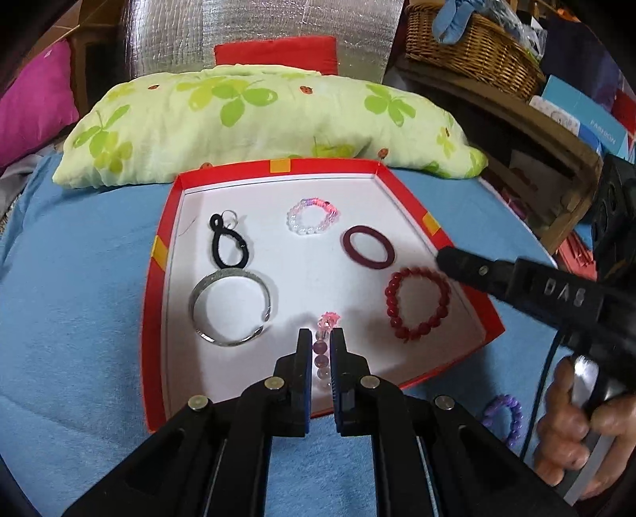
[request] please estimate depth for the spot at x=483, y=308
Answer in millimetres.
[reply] 184 mm.
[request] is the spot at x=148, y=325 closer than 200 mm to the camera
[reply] Yes.
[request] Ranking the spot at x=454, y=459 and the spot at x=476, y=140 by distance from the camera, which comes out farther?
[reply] The spot at x=476, y=140.
